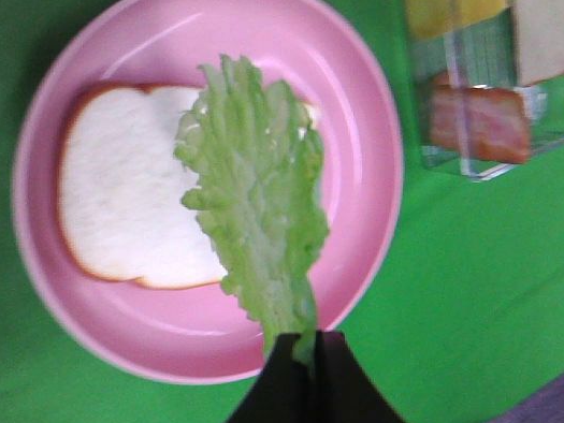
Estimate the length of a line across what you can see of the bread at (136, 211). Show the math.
Actual span ≈ 9.6 cm
Opposite edges: (120, 87), (147, 287)
Span in the image = √((147 - 120)² + (287 - 87)²) = 202 px
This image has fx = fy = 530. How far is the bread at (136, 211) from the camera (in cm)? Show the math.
Distance from the camera = focal length × actual span / span in the image = 530 × 9.6 / 202 = 25.2 cm
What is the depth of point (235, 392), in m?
0.324
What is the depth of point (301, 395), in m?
0.092
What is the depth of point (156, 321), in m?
0.283
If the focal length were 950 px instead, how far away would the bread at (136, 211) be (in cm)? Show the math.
Distance from the camera = focal length × actual span / span in the image = 950 × 9.6 / 202 = 45.1 cm
